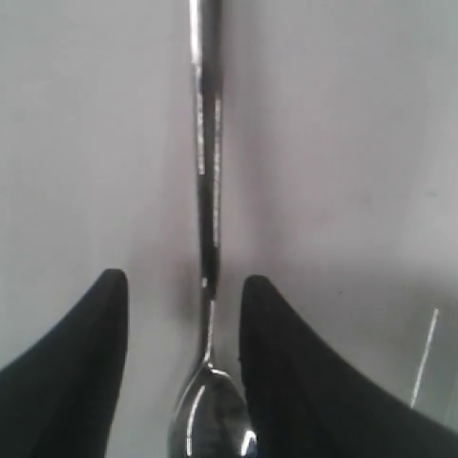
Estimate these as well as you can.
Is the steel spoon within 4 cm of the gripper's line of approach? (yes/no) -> No.
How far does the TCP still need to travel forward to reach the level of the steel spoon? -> Approx. 2.5 cm.
